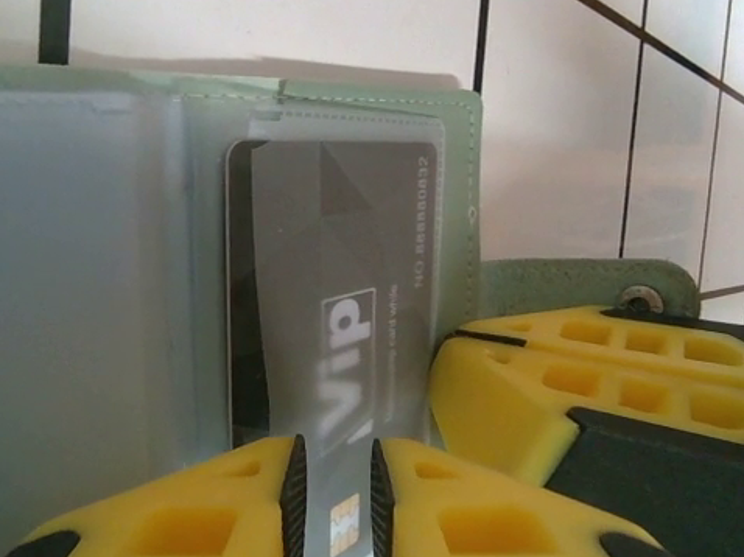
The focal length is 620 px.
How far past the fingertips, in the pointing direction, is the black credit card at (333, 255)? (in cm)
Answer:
3.0 centimetres
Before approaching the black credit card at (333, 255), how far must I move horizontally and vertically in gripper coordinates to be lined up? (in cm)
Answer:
0.1 centimetres to the left and 2.0 centimetres up
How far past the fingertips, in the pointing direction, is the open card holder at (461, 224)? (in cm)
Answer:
5.9 centimetres
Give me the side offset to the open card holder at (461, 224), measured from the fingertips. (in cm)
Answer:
2.8 centimetres to the right
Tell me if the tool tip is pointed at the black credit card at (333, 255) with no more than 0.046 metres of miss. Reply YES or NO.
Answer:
YES
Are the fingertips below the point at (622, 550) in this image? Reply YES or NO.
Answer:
NO
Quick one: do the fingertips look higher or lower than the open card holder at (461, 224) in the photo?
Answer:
lower
